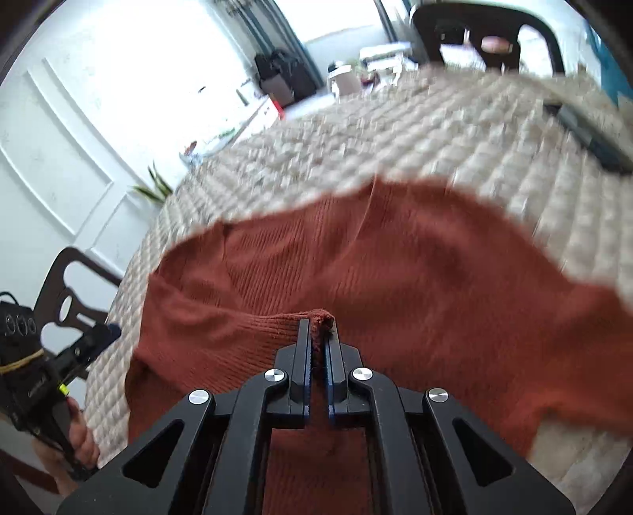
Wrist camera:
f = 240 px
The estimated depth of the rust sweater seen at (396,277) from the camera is 140 mm.
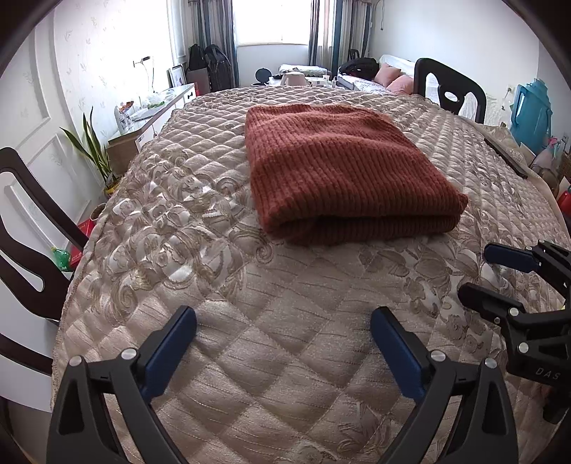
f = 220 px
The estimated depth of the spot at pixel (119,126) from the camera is 1071 mm.
